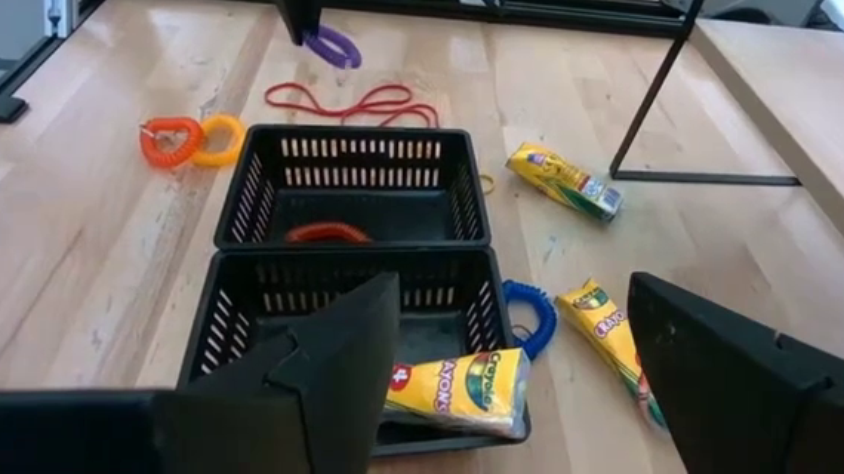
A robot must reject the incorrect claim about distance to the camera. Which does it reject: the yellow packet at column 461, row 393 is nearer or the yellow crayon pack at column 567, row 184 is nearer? the yellow crayon pack is nearer
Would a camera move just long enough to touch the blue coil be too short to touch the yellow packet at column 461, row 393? no
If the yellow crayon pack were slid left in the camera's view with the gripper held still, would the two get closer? yes
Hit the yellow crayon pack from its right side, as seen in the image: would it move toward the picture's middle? yes
